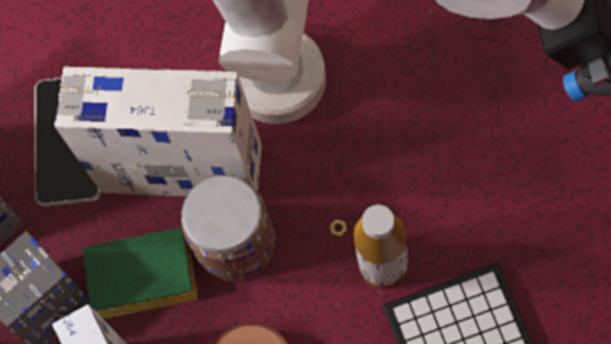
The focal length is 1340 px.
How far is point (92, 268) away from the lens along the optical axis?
1.44 m

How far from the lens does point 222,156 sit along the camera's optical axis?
1.36 m

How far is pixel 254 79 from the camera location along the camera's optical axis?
4.676 ft

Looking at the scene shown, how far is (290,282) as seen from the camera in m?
1.45

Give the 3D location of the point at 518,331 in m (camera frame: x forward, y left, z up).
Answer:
(1.398, -0.218, -0.164)

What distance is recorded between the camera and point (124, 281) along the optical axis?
142.8 centimetres

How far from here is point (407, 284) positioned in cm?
144.2

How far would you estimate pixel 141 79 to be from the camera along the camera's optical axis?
132.7cm

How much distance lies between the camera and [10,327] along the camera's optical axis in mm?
1348

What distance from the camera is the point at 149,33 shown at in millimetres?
1571
